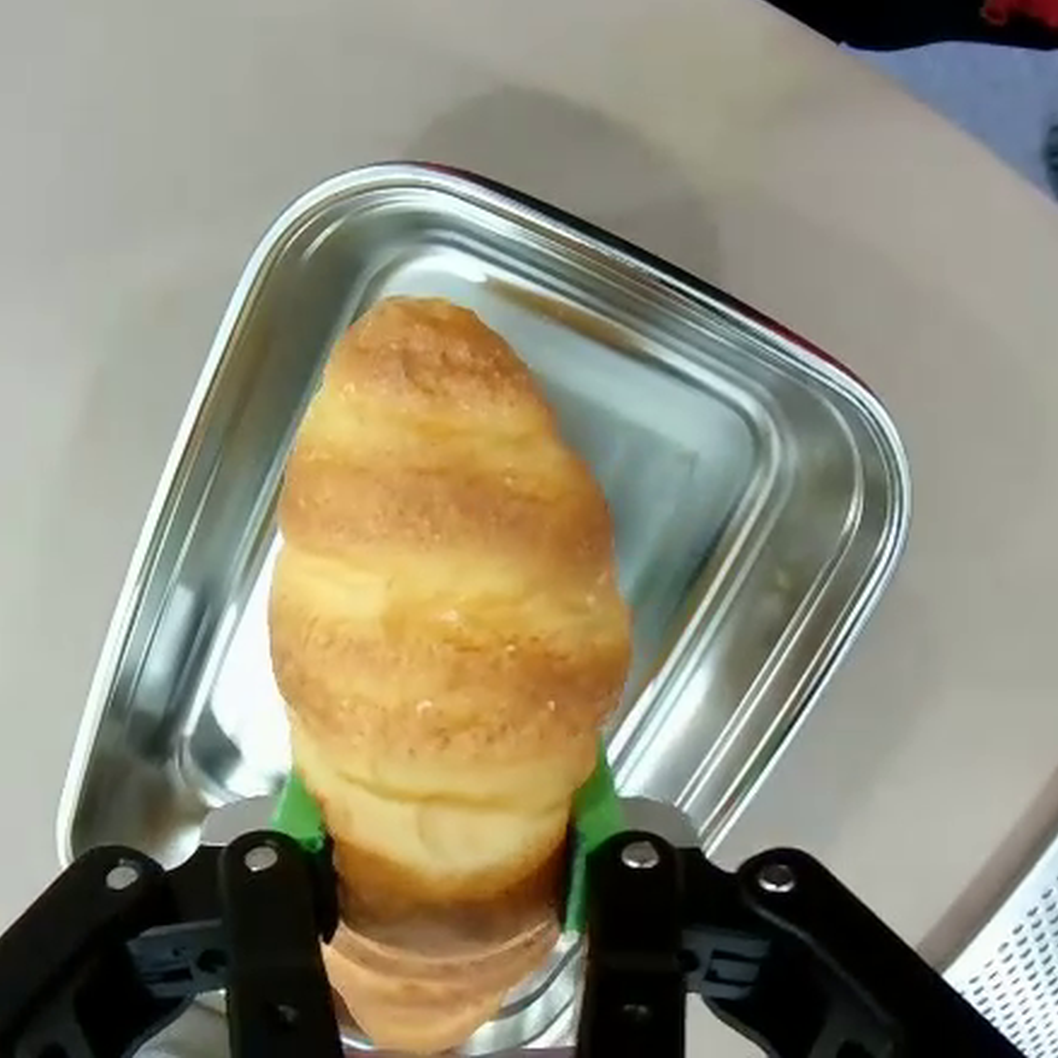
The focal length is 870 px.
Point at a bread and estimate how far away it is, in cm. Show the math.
Location: (447, 610)
Edges: (285, 697), (628, 634)
Span in pixels = √((628 - 285)² + (697 - 634)²) = 349 px
True span ≈ 4.6 cm
Depth = focal length · true span / span in pixels = 870 · 4.6 / 349 = 11.5 cm
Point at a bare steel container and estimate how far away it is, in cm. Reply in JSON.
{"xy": [748, 461], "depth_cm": 19.4}
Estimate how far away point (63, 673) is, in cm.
22.7
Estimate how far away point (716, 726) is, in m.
0.177
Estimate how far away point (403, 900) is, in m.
0.110
